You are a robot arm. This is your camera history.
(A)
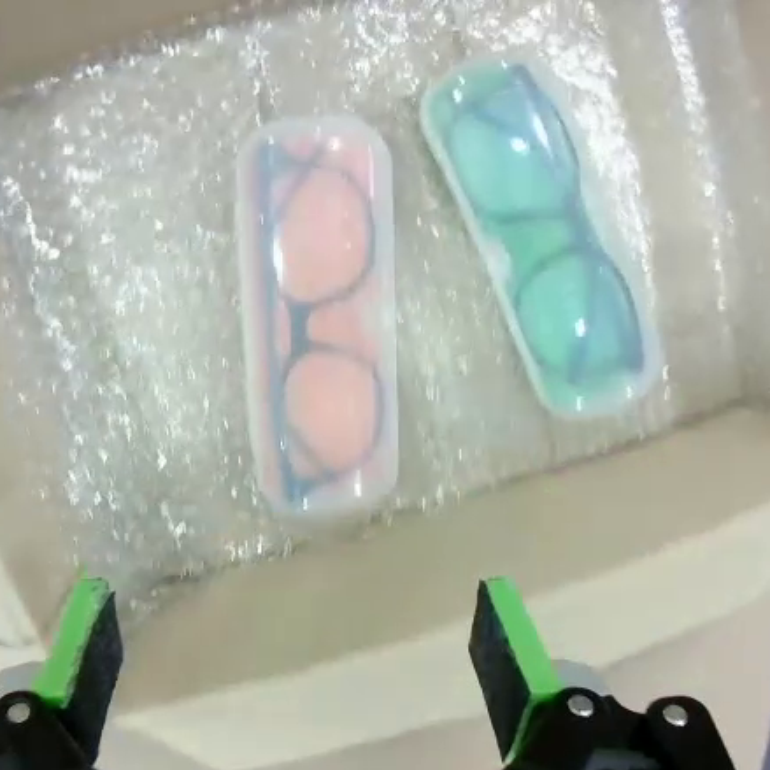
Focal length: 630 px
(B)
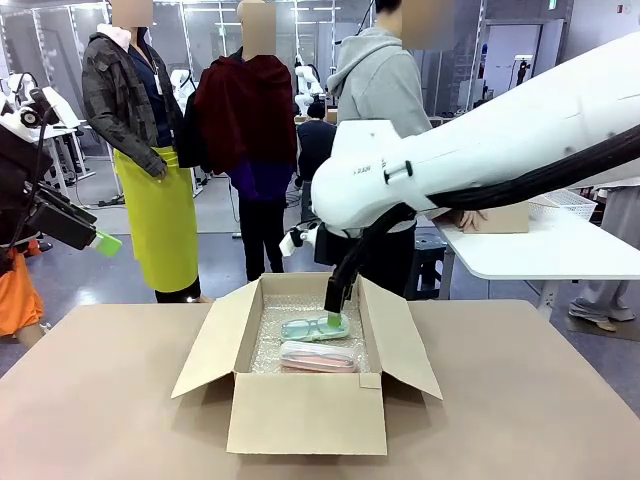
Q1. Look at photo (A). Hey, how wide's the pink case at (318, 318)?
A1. 6.5 cm.

